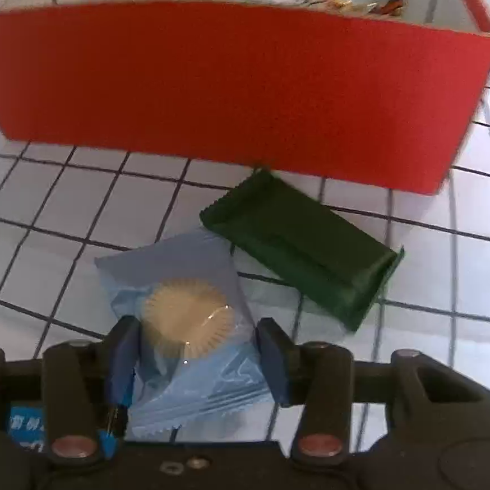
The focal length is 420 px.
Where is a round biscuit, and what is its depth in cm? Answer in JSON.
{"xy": [188, 318], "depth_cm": 13.4}
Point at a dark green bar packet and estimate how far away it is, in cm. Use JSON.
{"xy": [300, 242], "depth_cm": 18.8}
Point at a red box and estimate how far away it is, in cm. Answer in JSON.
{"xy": [220, 87], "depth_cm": 18.0}
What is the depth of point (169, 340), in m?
0.129
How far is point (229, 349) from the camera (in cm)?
13.0
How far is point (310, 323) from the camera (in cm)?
18.1
